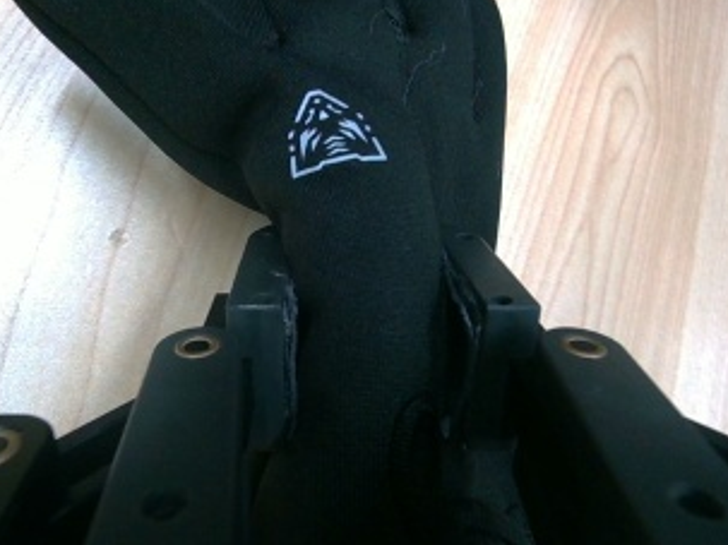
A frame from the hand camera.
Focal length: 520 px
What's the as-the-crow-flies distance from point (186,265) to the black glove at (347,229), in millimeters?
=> 50 millimetres or so.
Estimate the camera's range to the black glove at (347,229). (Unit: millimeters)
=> Close to 88 millimetres.
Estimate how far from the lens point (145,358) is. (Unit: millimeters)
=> Roughly 111 millimetres.
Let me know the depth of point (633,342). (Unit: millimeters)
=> About 154 millimetres.
